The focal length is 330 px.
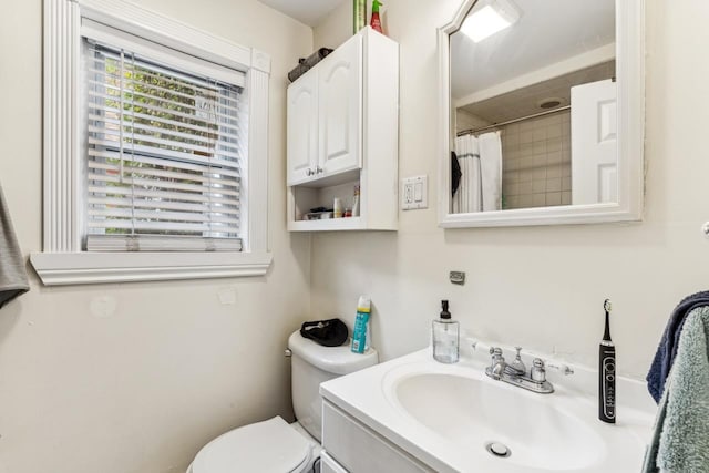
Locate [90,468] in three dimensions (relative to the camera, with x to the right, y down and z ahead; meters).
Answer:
(-0.91, 0.80, 1.15)

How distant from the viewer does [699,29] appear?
67 cm

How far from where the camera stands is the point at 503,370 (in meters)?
0.89

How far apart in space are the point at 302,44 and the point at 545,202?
142 centimetres

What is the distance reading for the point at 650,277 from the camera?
73 centimetres

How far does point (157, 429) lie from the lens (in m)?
1.27

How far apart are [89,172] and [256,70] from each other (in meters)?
0.79

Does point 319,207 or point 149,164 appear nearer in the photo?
point 149,164

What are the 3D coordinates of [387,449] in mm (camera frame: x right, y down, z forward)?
(66, 429, 672)

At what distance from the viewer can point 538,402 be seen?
0.78m

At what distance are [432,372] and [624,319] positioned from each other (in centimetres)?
48

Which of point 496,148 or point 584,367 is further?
point 496,148

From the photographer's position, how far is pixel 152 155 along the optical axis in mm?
1315

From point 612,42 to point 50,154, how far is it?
161 cm

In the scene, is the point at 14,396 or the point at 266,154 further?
the point at 266,154

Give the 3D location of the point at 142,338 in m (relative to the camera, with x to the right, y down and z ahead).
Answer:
(-0.79, 0.38, 1.24)

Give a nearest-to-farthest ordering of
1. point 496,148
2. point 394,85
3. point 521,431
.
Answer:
point 521,431
point 496,148
point 394,85

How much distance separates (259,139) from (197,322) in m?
0.84

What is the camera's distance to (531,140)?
909 millimetres

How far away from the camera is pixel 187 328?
1338mm

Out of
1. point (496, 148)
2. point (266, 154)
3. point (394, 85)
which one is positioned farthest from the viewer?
point (266, 154)

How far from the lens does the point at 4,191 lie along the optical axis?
102cm

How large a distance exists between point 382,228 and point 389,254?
0.43ft
